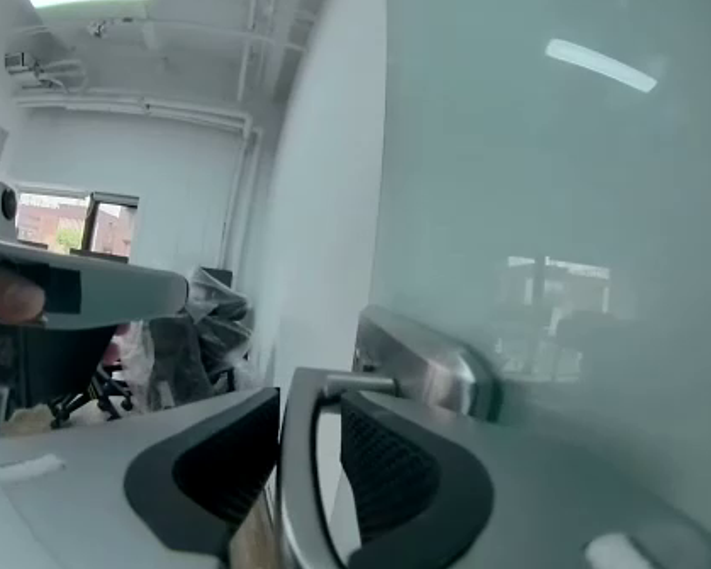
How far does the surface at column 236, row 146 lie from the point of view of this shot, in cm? 286.8cm
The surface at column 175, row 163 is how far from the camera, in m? 2.546m
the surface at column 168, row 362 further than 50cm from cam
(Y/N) Y
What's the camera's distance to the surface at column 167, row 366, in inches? 43.3in
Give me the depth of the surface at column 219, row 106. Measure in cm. 245.4cm
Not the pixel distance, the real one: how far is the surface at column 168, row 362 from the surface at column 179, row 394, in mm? 209mm
